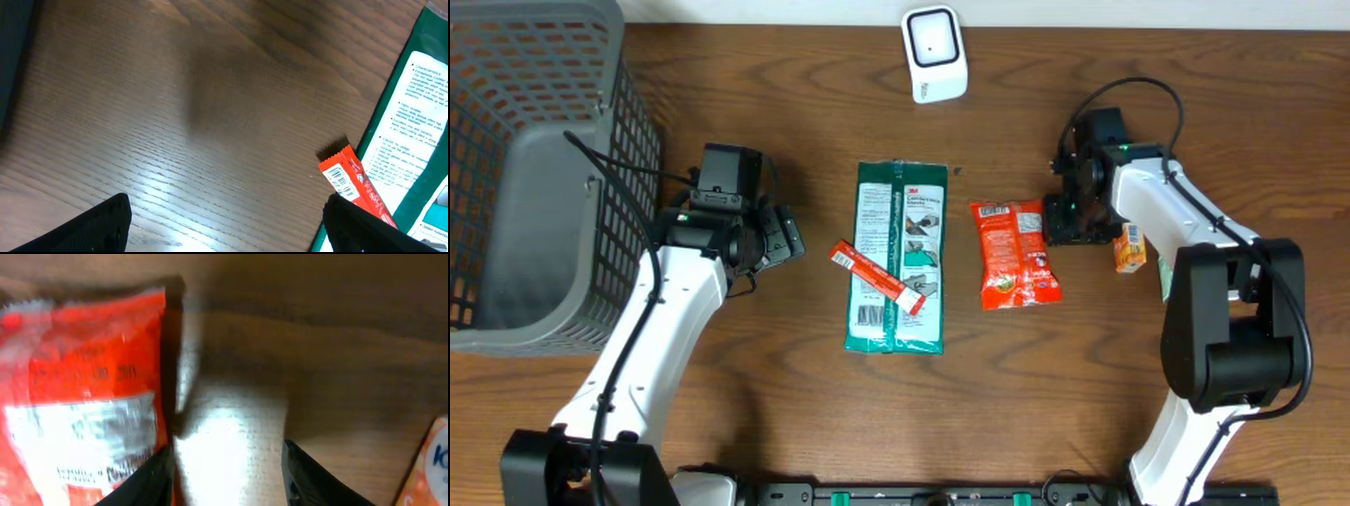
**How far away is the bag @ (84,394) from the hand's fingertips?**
approx. 58 mm

